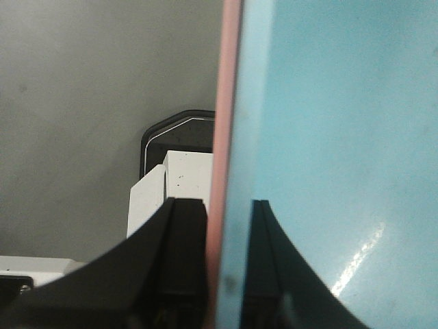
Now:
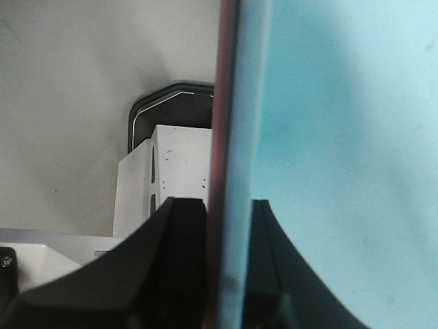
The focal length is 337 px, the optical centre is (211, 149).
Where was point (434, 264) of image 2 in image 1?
out of view
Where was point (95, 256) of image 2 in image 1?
hidden
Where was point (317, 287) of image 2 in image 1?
on the gripper
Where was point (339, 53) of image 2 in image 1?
[359, 90]
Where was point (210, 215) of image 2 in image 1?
on the gripper
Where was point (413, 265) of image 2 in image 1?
out of view
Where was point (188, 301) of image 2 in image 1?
on the gripper
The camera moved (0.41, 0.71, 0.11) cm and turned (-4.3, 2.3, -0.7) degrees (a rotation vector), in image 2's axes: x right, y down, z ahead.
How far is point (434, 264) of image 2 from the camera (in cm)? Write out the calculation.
In image 1: out of view, so can't triangulate
Depth by eye ≈ 20.5 cm
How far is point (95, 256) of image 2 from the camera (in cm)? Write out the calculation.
In image 1: hidden, so can't triangulate
Depth by eye ≈ 44.1 cm
